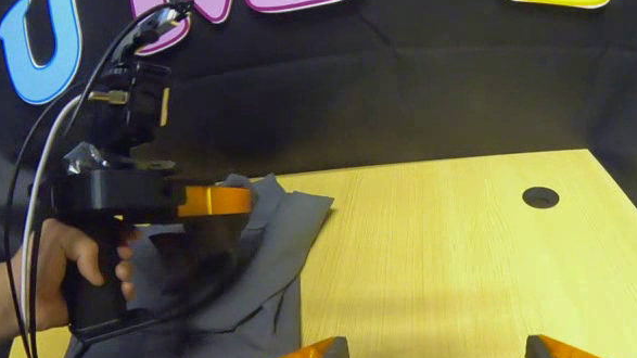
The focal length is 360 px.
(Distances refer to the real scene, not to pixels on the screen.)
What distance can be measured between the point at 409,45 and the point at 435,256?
306mm

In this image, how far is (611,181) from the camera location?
400mm

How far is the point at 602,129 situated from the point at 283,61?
0.526m

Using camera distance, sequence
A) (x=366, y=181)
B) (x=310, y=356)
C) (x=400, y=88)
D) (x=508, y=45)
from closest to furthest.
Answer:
(x=310, y=356)
(x=508, y=45)
(x=400, y=88)
(x=366, y=181)

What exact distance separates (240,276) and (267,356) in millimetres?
135

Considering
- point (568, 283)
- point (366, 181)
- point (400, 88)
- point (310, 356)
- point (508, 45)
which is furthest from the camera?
point (366, 181)

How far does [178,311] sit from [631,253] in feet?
1.853

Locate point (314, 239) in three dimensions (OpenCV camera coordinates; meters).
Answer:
(-0.008, 0.094, 0.483)

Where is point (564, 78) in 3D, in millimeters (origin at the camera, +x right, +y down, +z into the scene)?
(339, -175, 390)

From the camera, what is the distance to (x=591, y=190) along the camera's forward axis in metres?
0.400

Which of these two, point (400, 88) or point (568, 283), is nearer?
point (568, 283)

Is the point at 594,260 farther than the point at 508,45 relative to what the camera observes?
No

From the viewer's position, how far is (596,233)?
0.334 meters

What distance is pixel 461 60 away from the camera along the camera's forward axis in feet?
1.349

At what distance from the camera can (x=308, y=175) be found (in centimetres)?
63.1

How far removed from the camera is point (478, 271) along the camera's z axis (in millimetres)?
353

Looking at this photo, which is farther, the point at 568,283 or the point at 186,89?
the point at 186,89

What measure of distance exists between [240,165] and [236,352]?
1.302ft

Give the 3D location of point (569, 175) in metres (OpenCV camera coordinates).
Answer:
(0.387, -0.012, 0.443)

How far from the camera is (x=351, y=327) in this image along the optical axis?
34.2cm

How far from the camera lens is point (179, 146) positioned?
62.2 centimetres

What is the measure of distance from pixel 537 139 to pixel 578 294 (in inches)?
12.67

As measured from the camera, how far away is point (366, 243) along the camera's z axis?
44.7 centimetres
